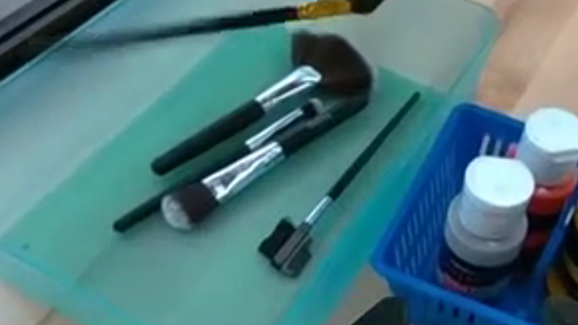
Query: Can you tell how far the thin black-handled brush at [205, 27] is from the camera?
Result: 17.4 inches
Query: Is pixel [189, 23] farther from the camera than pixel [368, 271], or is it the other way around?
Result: pixel [189, 23]
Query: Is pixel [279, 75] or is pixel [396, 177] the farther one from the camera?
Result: pixel [279, 75]
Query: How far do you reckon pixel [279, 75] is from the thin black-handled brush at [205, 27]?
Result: 2.2 inches
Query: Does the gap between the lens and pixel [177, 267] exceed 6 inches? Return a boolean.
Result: true
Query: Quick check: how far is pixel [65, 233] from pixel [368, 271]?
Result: 6.2 inches
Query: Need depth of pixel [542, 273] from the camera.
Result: 12.6 inches
